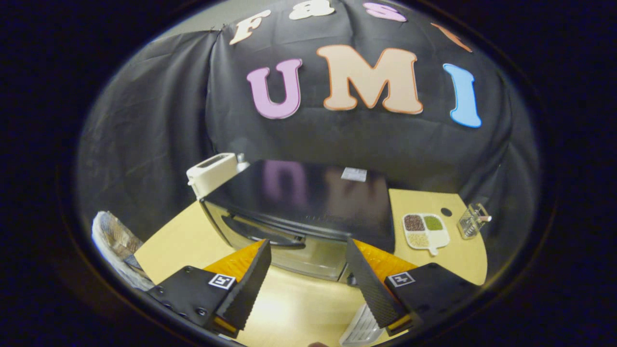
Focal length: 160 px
### in the picture how much farther away the spot at 221,123 is than the spot at 381,160
15.5 cm

### in the picture how much farther away the spot at 223,110 is than the spot at 375,142
14.0 cm

### Say whether the spot at 322,290 sits closer to the lens than the spot at 382,152 does. Write 1 for yes and 0 for no.
1

### Distance of the spot at 393,151 from the lens?
52.5 cm

